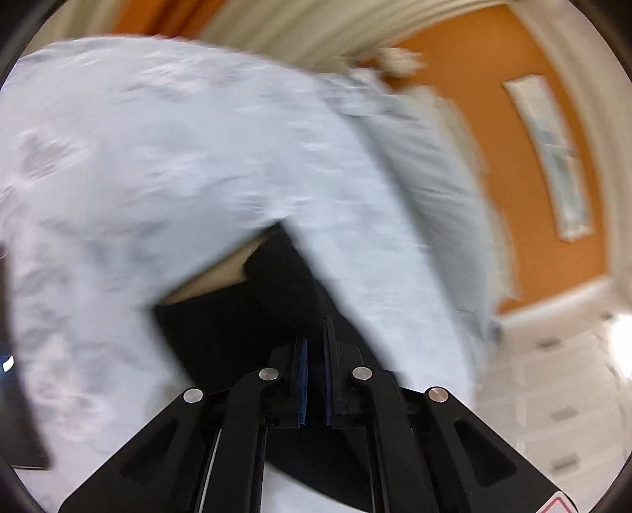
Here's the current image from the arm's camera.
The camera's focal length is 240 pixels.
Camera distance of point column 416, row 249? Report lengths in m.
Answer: Roughly 0.790 m
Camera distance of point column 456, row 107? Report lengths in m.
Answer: Roughly 1.377 m
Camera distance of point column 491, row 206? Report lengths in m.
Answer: Roughly 1.534 m
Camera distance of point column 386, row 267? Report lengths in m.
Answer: Roughly 0.520 m
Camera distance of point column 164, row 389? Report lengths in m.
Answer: Roughly 0.142 m
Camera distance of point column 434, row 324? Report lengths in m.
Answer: Roughly 0.712 m
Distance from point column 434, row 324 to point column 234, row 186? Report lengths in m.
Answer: Roughly 0.713 m
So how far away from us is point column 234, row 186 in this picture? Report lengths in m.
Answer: Roughly 0.258 m
